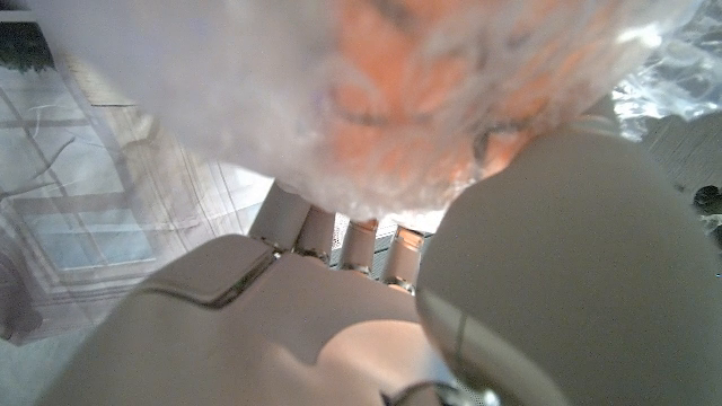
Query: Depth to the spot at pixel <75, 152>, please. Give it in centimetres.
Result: around 39.7 centimetres
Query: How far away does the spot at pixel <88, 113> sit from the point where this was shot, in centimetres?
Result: around 37.4 centimetres
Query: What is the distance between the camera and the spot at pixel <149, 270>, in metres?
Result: around 0.510 metres
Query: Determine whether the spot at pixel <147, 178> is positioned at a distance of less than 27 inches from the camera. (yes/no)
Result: yes
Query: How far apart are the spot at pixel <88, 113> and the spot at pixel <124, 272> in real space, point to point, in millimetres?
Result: around 287 millimetres
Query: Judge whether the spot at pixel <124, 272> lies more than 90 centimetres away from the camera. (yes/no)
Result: no
